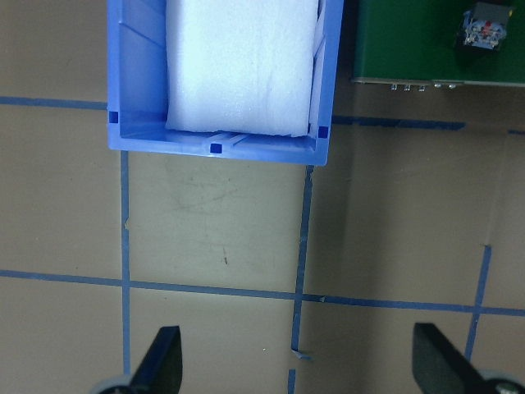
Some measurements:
[request] Tool tip moves 3.8 inches along its heading. Still short of the blue bin located at (137, 73) afterwards? Reply YES or NO.
[reply] YES.
[request] How far should you strafe to line up with the blue bin located at (137, 73)? Tell me briefly.
[reply] Approximately 5.4 inches left.
